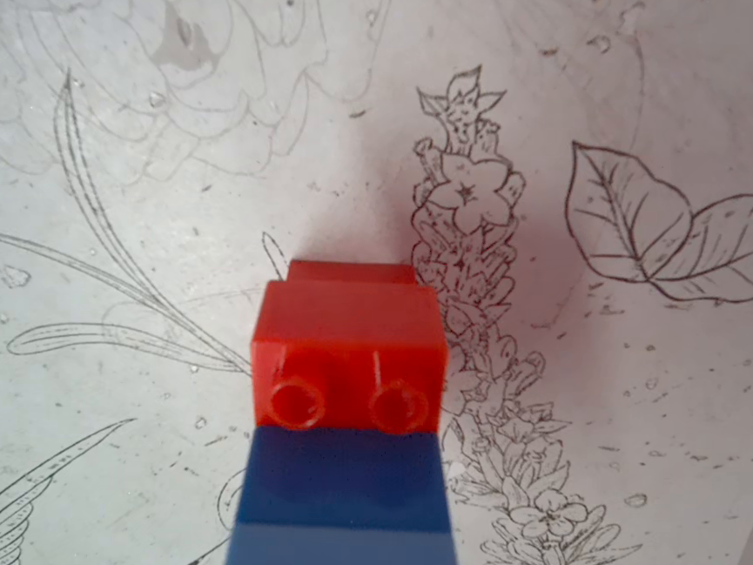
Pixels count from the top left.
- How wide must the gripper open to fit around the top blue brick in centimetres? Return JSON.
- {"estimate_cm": 1.6}
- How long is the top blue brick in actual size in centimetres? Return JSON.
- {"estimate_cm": 3.0}
